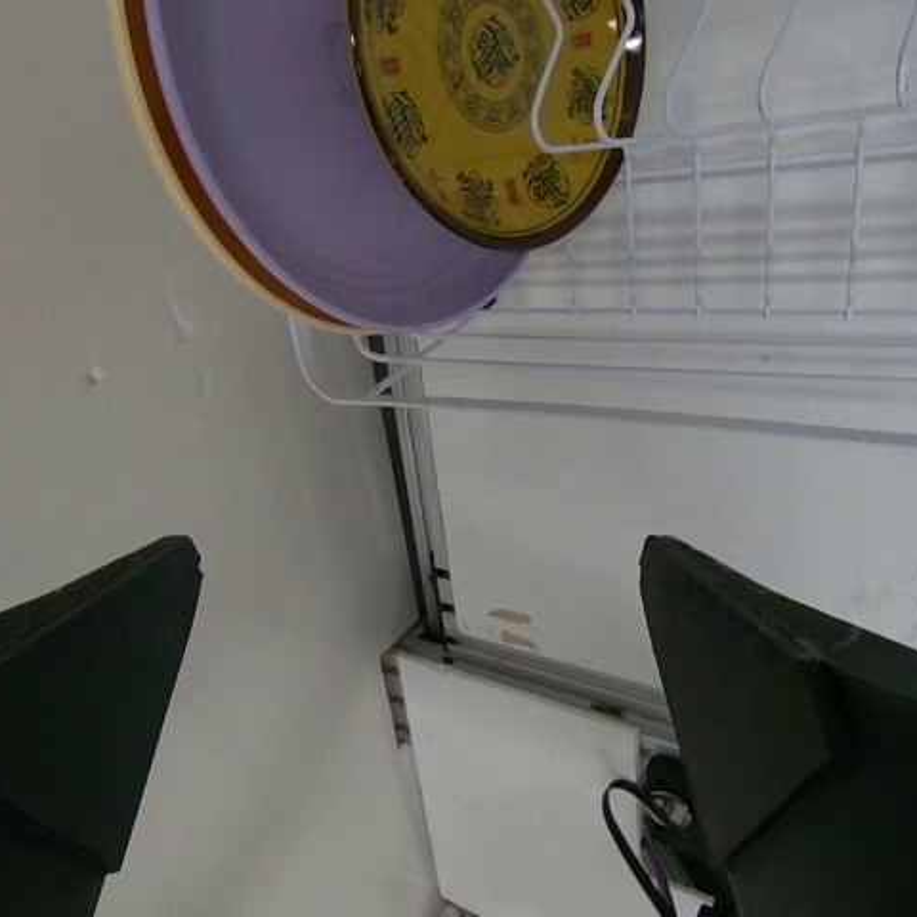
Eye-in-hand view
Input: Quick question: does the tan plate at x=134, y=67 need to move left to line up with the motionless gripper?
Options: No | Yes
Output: No
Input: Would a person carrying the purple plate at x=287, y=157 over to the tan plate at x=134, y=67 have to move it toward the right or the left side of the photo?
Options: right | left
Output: left
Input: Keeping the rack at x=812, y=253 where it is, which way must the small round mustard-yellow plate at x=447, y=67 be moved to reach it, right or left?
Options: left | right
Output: right
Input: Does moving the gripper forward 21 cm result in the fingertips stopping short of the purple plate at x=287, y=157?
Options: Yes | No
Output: No
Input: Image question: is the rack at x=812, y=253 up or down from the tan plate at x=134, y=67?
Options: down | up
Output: down
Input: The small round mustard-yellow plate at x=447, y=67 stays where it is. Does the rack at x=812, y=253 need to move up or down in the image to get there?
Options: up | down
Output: up
